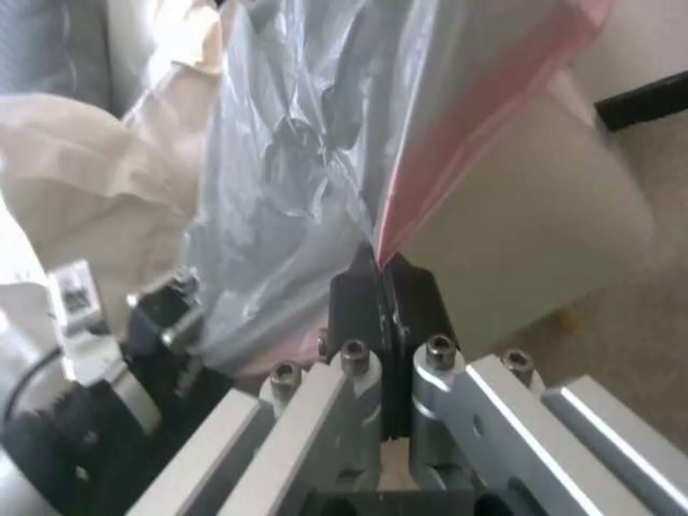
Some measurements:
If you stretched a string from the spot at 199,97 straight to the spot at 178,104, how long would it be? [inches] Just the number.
1.5
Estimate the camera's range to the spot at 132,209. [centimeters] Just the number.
44.8
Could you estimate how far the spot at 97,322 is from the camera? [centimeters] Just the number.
20.9
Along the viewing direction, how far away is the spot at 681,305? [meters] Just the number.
0.446
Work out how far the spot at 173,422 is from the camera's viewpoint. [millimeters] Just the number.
227
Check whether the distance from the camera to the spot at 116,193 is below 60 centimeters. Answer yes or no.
Yes
